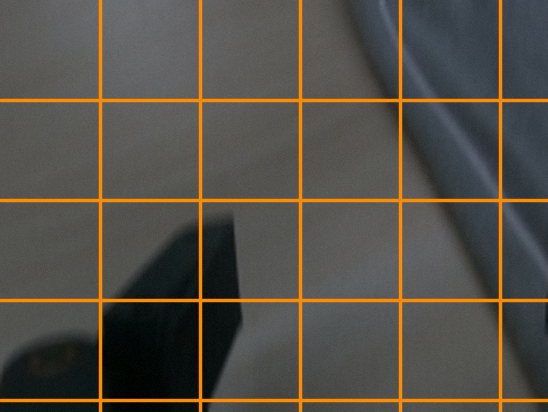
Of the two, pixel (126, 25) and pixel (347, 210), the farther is pixel (126, 25).
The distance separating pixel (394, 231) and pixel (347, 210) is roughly 17 millimeters.
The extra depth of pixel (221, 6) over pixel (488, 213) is 58 millimeters.
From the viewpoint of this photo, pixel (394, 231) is 151 millimeters away.
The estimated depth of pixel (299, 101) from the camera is 180 millimeters.
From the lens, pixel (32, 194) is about 168 millimeters away.
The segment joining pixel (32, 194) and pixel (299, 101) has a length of 91 millimeters.
